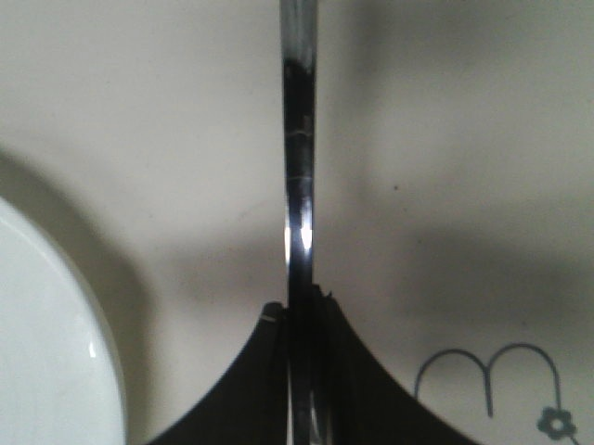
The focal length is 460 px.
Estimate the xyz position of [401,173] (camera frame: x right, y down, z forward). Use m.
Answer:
(0.037, -0.013, 0.156)

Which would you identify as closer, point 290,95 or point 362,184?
point 290,95

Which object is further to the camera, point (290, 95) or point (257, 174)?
point (257, 174)

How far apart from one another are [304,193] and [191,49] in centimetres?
8.4

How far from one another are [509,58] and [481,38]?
0.011 meters

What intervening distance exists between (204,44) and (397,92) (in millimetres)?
68

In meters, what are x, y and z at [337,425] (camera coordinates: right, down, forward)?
(0.006, 0.030, 0.065)

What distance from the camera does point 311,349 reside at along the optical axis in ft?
0.293

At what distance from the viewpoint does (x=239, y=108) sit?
0.159 metres

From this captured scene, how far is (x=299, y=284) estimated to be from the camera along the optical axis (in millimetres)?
114

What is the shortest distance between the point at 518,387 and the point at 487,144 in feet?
0.270

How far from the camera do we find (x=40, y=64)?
0.535 feet

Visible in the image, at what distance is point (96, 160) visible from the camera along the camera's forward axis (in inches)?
6.40

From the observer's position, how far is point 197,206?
161mm

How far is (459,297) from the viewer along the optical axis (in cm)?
15.5

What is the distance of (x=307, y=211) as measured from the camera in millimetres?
107

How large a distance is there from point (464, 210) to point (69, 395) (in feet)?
0.495

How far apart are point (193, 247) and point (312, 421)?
8.3 cm

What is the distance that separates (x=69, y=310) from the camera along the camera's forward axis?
0.159 meters

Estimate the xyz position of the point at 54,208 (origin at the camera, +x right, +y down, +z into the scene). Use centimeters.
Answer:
(-8.5, -0.1, 16.4)

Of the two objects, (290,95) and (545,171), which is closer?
(290,95)
